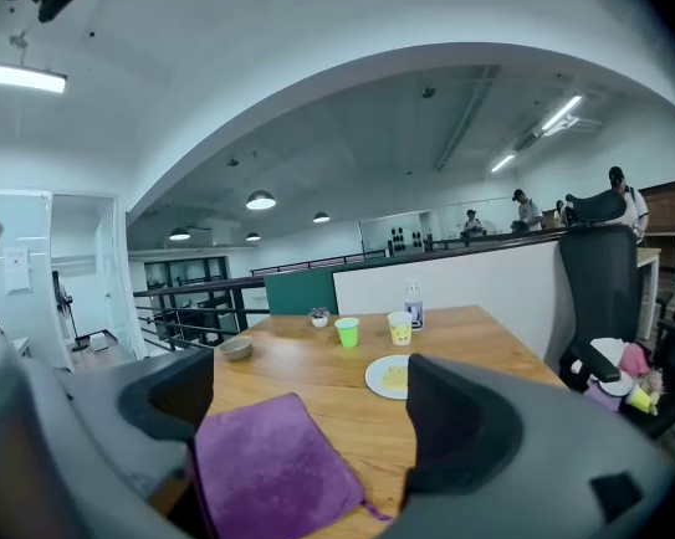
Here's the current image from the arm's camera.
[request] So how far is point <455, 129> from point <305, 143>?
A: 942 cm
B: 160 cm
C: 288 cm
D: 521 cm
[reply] C
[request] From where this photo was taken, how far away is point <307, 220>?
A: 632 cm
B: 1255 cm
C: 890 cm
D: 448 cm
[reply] D
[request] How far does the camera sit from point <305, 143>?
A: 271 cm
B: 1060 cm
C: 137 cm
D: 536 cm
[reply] A
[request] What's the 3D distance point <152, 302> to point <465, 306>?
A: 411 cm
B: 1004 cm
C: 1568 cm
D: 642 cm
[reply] A
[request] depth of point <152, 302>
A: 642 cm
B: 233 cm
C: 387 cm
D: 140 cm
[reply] B
